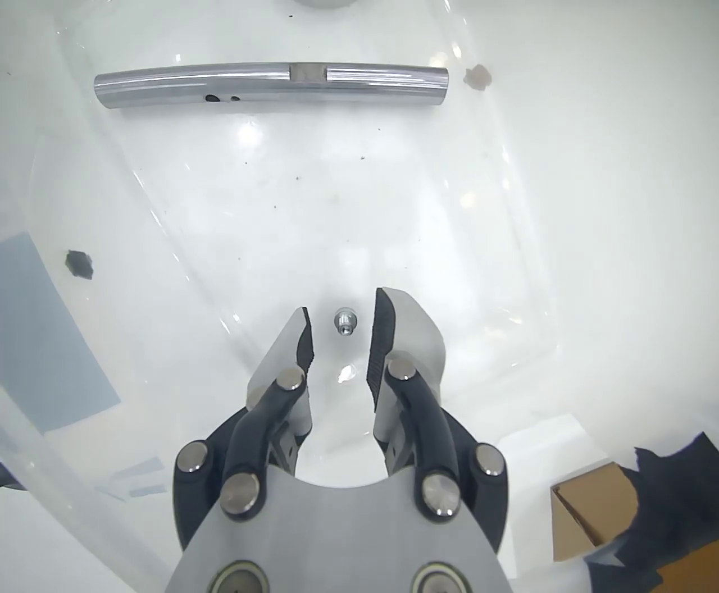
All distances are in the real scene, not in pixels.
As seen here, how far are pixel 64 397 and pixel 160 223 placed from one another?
4.91 inches

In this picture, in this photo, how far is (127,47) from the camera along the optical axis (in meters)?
0.113

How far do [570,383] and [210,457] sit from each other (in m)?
0.210

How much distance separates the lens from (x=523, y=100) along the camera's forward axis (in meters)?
0.130

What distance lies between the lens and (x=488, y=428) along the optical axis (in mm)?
173

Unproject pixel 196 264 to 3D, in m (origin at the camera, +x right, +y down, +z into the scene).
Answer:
(-0.080, -0.014, 0.139)

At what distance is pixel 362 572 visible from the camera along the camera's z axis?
0.159 feet

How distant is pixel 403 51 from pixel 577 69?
0.095 m

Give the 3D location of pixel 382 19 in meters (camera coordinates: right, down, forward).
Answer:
(0.015, -0.128, 0.118)

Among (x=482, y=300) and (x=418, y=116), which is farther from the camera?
(x=482, y=300)

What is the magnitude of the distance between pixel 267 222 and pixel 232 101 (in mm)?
57

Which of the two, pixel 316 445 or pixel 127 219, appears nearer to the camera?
pixel 127 219

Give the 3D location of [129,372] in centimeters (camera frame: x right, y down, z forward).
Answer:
(-12.7, 4.6, 15.1)

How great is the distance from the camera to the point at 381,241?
14.3 cm

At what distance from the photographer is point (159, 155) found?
0.413 ft

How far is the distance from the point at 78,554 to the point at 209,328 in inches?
9.03

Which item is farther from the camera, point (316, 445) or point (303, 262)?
point (316, 445)

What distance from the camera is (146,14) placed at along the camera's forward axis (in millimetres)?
110

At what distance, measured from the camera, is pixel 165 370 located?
15.3cm

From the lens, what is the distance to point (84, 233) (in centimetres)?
13.1

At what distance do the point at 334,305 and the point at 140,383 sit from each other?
0.122 meters
